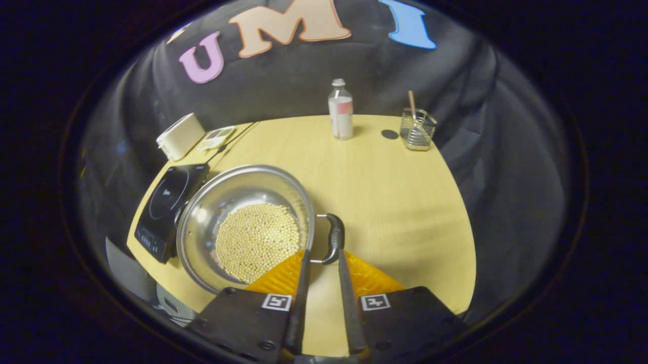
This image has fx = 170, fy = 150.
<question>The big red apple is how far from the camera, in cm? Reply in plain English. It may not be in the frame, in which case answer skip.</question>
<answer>skip</answer>
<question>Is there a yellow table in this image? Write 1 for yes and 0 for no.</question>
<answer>1</answer>
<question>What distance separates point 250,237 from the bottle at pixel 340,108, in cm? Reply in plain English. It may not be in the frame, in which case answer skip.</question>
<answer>Point 250,237 and the bottle at pixel 340,108 are 39.7 centimetres apart.</answer>
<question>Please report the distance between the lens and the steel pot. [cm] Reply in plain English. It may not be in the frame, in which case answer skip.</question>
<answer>In camera coordinates, the steel pot has a depth of 26.6 centimetres.</answer>
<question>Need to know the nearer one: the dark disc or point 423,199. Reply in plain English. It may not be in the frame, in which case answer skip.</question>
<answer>The dark disc and point 423,199 differ in depth, and the closer of them is point 423,199.</answer>
